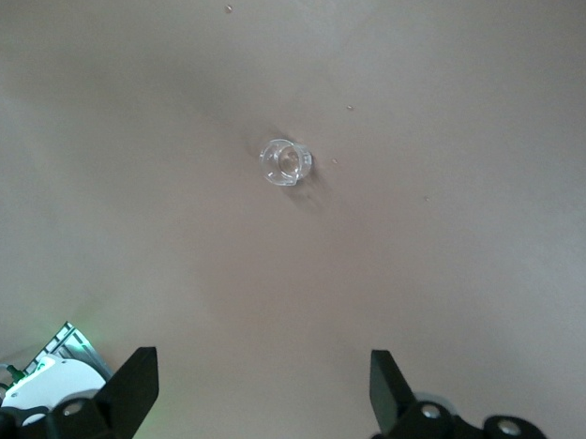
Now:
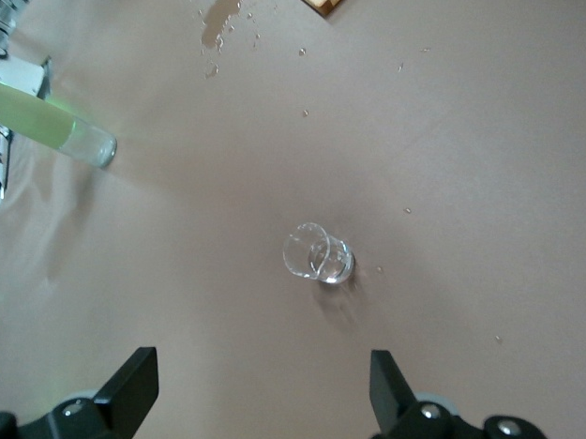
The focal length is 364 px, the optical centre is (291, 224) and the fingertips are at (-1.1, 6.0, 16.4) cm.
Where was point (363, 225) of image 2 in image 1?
[314, 125]
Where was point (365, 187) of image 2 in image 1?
[309, 88]
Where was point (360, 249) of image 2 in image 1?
[315, 146]
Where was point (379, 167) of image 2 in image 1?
[319, 68]
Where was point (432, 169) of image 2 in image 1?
[367, 67]
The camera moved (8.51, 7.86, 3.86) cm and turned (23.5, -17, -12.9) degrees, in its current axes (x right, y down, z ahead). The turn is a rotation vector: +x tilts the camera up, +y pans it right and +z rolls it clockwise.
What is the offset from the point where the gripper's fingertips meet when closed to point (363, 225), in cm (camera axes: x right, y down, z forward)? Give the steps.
In image 1: (314, 125)
Lens distortion: small
With the camera's turn undone = (314, 125) rotated by (-23.5, 17, 12.9) degrees = (433, 296)
Disparity in y = 296 − 225 = 71 px
Pixels from centre = 296 − 224 = 72 px
Depth = (focal length × move down − pixels from centre × move ahead) / disparity = (364 × 7.86 − 72 × 3.86) / 71 = (2861.04 − 277.92) / 71 = 2583.12 / 71 = 36.4 cm
Right of the camera = (x − centre x) × depth / focal length = (363 − 291) × 36.4 / 364 = 7.2 cm
Down from the camera = (y − centre y) × depth / focal length = (225 − 224) × 36.4 / 364 = 0.1 cm
Offset = (right, down, depth) − fingertips = (7.2, 0.1, 36.4) − (-1.1, 6.0, 16.4) = (8.3, -5.9, 20.0) cm
Between the fingers? no
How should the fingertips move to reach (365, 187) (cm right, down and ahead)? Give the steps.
In image 1: (309, 88)
Lens distortion: small
With the camera's turn undone = (309, 88) rotated by (-23.5, 17, 12.9) degrees = (432, 259)
Disparity in y = 259 − 187 = 72 px
Pixels from centre = 259 − 224 = 35 px
Depth = (focal length × move down − pixels from centre × move ahead) / disparity = (364 × 7.86 − 35 × 3.86) / 72 = (2861.04 − 135.1) / 72 = 2725.94 / 72 = 37.9 cm
Right of the camera = (x − centre x) × depth / focal length = (365 − 291) × 37.9 / 364 = 7.7 cm
Down from the camera = (y − centre y) × depth / focal length = (187 − 224) × 37.9 / 364 = -3.9 cm
Offset = (right, down, depth) − fingertips = (7.7, -3.9, 37.9) − (-1.1, 6.0, 16.4) = (8.8, -9.9, 21.5) cm
Between the fingers? no
